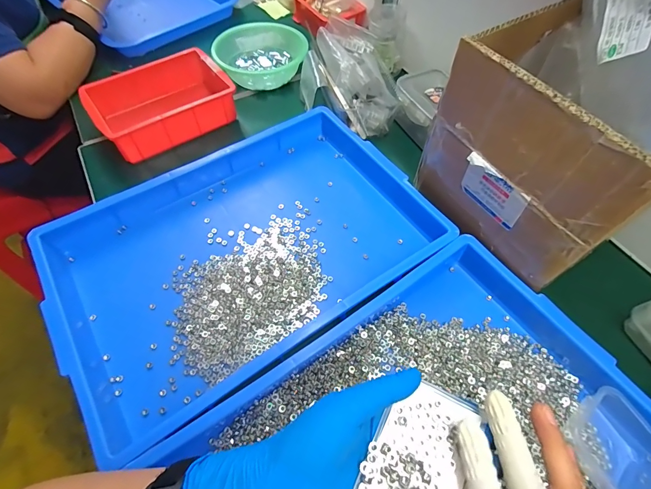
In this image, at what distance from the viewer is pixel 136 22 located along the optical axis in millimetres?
746

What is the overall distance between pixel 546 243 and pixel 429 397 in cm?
20.4

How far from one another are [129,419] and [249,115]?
1.583ft

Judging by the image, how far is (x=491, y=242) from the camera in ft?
1.322

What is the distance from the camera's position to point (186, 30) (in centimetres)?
72.9

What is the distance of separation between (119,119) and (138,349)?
0.396 m

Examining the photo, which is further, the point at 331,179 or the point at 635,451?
the point at 331,179

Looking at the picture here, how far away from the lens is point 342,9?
0.689 metres

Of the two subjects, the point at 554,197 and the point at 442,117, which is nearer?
the point at 554,197

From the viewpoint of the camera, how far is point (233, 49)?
638 mm

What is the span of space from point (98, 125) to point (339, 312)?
41.1 cm

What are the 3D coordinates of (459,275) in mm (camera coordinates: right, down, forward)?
(168, 39, 433)

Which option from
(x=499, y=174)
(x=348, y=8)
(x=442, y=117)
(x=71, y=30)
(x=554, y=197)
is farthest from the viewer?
(x=348, y=8)

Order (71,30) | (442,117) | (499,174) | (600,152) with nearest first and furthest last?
(600,152) < (499,174) < (442,117) < (71,30)

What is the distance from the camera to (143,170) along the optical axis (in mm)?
530

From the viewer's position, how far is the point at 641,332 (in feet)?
1.243

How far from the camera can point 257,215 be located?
1.544 feet

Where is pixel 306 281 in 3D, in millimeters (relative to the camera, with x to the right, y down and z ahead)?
(-22, 45, 419)

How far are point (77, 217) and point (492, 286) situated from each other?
1.666 feet

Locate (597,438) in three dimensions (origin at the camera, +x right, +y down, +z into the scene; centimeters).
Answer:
(26.3, 18.8, 33.5)

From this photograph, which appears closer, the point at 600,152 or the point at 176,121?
the point at 600,152

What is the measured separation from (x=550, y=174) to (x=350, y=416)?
26.1 cm

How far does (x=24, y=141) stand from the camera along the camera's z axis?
2.332ft
